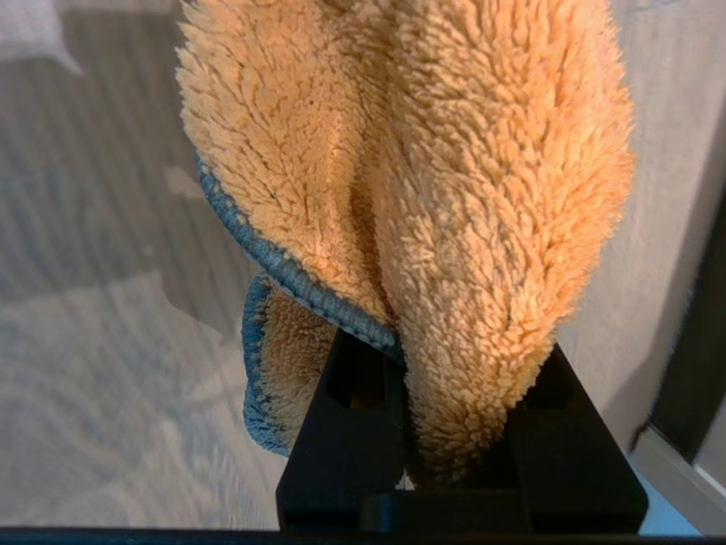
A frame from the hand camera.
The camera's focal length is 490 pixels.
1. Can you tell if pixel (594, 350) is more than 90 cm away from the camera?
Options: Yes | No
No
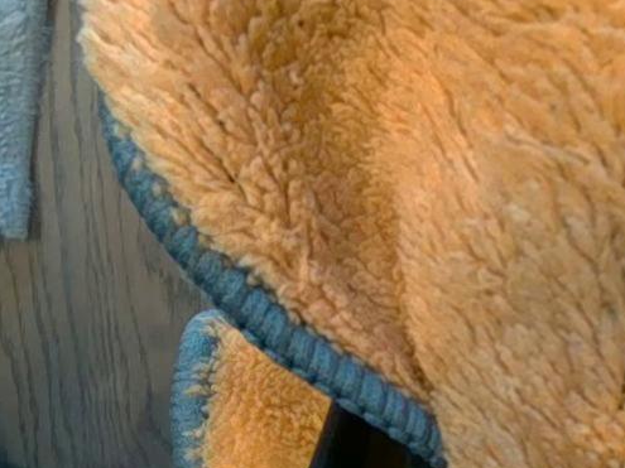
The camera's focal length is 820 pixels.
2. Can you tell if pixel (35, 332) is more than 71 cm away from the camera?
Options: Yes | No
No
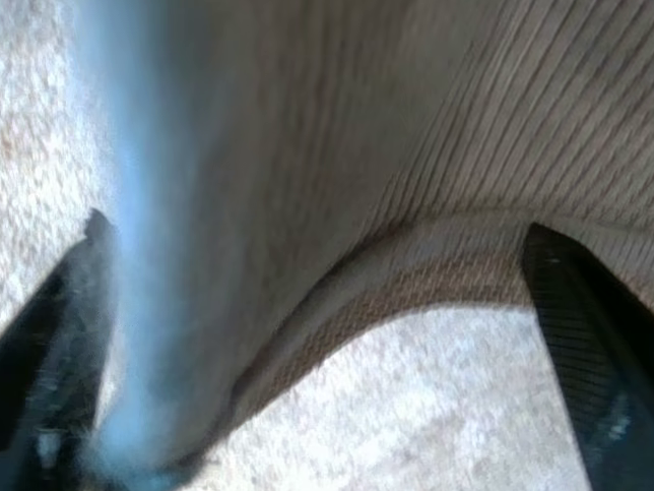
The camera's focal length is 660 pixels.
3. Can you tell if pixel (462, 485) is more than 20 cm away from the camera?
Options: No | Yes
Yes
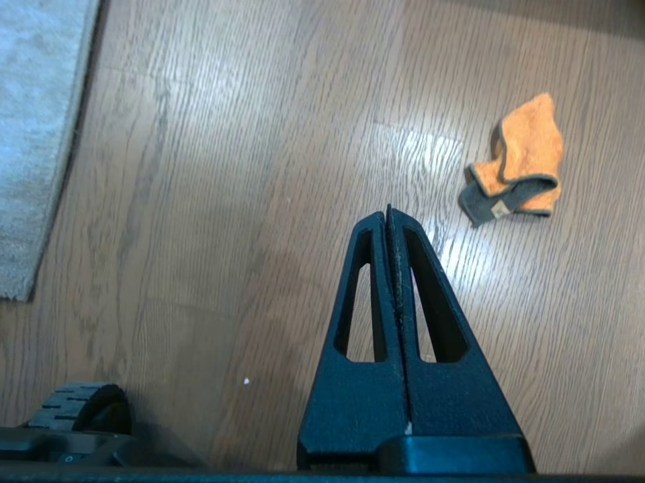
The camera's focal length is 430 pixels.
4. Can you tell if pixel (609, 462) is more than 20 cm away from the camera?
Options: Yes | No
Yes
